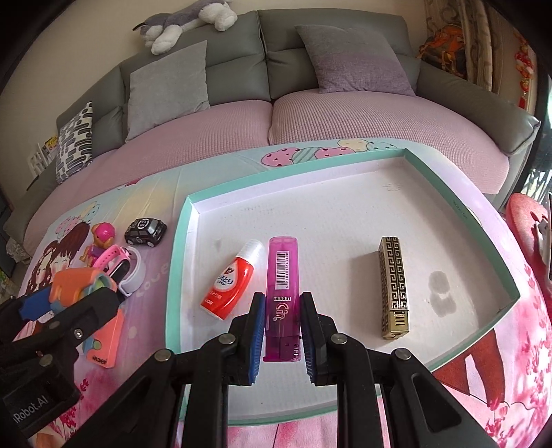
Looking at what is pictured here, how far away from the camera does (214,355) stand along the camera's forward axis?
68 mm

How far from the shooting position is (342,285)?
16.4cm

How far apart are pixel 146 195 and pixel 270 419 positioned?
365 mm

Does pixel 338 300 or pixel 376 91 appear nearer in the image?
pixel 338 300

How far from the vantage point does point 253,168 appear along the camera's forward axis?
0.30 m

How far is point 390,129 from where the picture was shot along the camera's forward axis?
0.37m

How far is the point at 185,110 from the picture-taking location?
2.069ft

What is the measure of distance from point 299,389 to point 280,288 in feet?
0.25

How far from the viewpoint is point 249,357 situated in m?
0.07

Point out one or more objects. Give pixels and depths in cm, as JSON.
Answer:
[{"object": "red-and-white small bottle", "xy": [229, 284], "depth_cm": 15.9}, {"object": "teal-rimmed tray", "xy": [188, 221], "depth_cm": 21.9}, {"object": "barcode", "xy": [283, 276], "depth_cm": 12.5}, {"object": "gold patterned case", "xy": [395, 286], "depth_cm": 13.3}]

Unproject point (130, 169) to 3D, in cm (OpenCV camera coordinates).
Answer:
(-39.7, -19.9, 43.8)

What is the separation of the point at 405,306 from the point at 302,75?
0.89 m

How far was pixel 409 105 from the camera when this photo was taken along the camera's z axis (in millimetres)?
460

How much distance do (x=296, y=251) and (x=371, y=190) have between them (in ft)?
0.48

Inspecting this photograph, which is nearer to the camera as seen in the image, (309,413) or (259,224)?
(309,413)

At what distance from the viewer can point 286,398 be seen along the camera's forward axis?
119 mm

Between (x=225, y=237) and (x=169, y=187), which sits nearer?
(x=225, y=237)

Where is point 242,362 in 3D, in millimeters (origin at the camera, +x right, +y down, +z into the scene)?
(-14, 45, 70)
